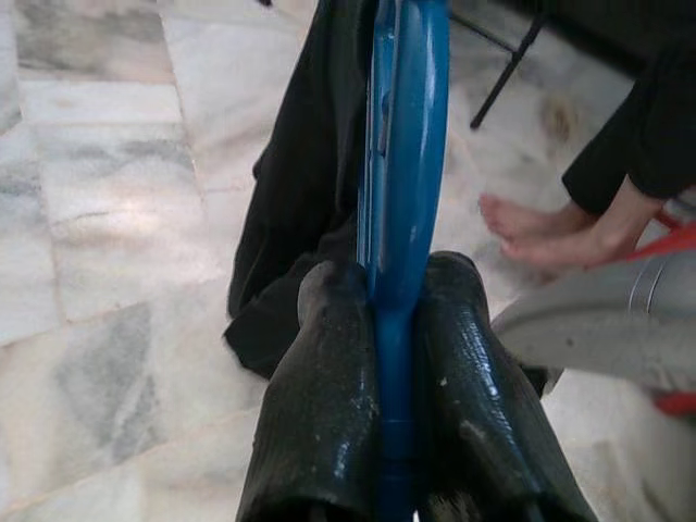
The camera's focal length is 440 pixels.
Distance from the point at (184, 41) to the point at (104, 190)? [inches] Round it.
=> around 18in
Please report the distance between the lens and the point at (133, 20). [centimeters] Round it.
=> around 107cm
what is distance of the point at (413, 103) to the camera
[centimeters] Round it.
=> around 7cm
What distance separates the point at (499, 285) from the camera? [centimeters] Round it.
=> around 100cm
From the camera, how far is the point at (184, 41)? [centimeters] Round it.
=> around 107cm
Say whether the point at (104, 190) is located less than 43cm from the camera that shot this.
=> no
